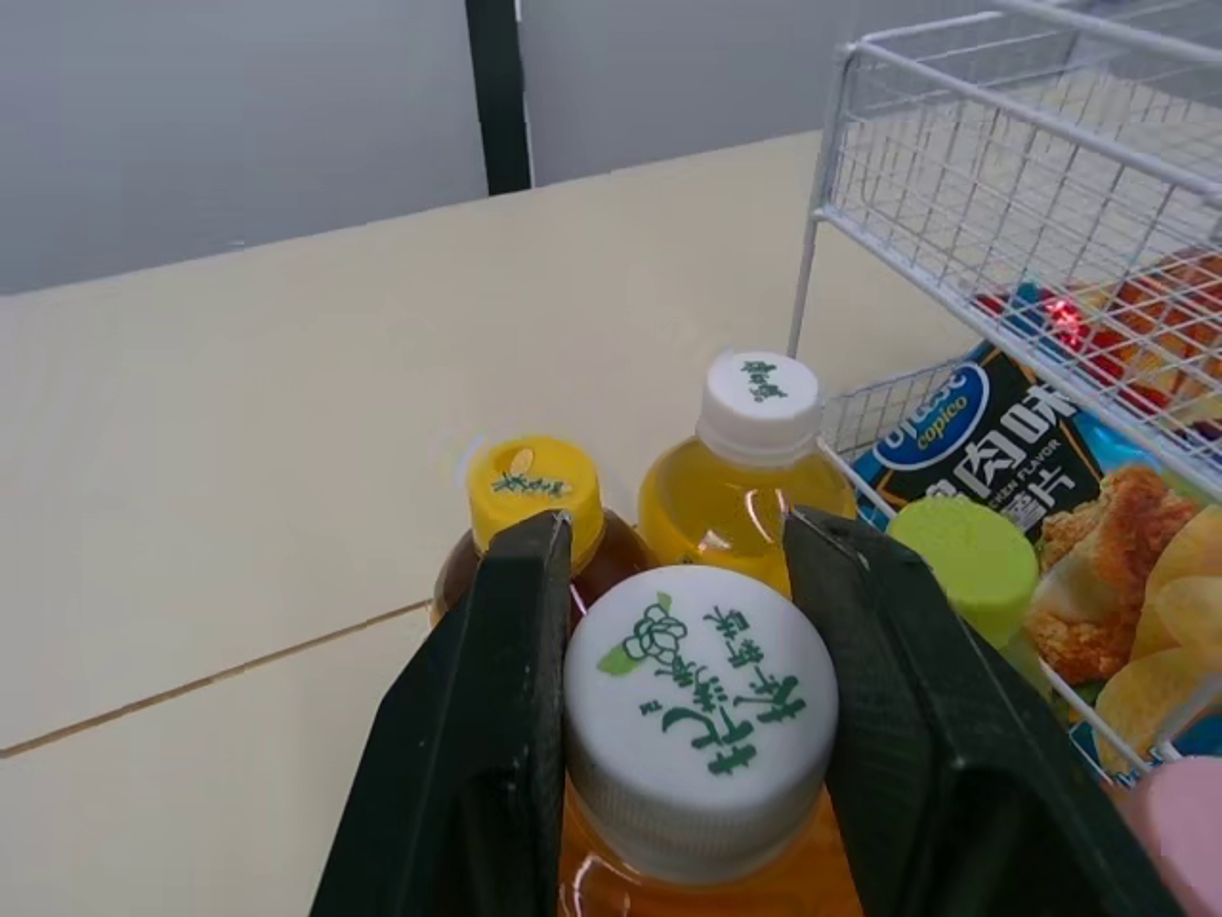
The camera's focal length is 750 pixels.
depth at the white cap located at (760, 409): 18.1 centimeters
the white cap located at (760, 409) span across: 2.9 centimeters
